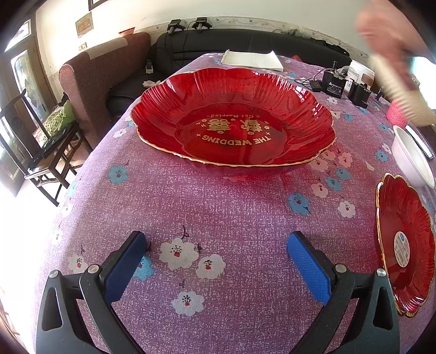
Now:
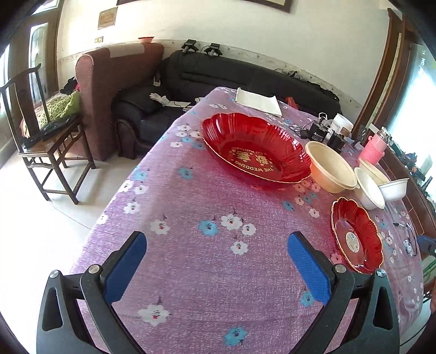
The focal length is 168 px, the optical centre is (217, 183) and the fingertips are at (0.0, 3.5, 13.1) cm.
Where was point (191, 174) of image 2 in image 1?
[125, 173]
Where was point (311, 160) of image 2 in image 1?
[333, 115]
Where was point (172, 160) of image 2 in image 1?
[105, 158]
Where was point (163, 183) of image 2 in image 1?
[87, 197]
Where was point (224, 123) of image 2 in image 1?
[183, 85]
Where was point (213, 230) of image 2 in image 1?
[145, 270]
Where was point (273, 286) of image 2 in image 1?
out of view
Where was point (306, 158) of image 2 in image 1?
[323, 112]
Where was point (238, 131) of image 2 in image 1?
[209, 91]
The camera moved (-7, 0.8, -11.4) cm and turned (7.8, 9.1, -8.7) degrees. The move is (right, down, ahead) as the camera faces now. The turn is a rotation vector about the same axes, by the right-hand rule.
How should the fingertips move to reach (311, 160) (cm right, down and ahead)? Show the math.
Match in image 1: (333, 115)
Lens distortion: too large to triangulate
Depth ≈ 28.4 cm
Right of the camera ≈ 18.2 cm
Down from the camera ≈ -4.5 cm
Offset = (right, down, depth) − fingertips = (18.2, -4.5, 28.4) − (0.0, 3.5, 13.1) = (18.2, -8.0, 15.3) cm
Between the fingers? no
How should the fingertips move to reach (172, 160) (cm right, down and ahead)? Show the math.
Match in image 1: (105, 158)
Lens distortion: too large to triangulate
Depth ≈ 24.8 cm
Right of the camera ≈ -6.9 cm
Down from the camera ≈ -3.5 cm
Offset = (right, down, depth) − fingertips = (-6.9, -3.5, 24.8) − (0.0, 3.5, 13.1) = (-6.9, -7.0, 11.7) cm
Between the fingers? no
